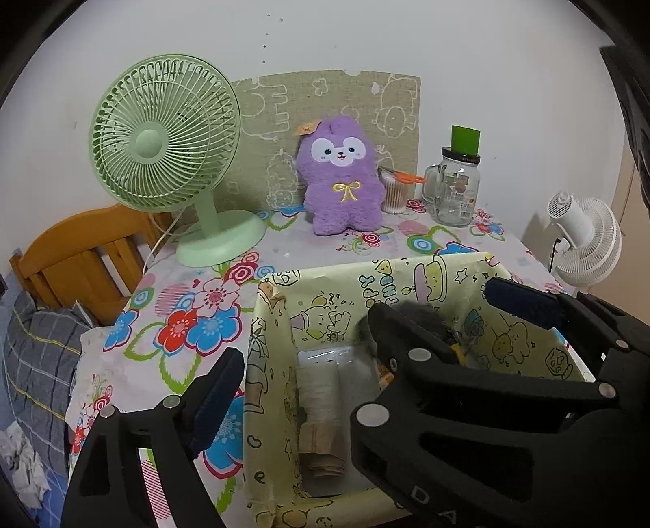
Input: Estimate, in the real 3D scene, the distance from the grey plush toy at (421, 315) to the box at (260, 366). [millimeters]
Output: Just about 142 millimeters.
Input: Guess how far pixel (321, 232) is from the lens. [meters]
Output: About 0.402 meters from the camera.
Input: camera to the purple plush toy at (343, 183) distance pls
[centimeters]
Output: The depth is 37.0 centimeters.
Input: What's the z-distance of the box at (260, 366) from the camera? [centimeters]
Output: I'd say 12.3 centimeters.
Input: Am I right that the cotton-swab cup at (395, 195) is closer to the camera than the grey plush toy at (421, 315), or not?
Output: Nope
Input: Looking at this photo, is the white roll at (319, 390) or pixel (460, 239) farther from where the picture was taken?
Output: Pixel (460, 239), it's more distant.
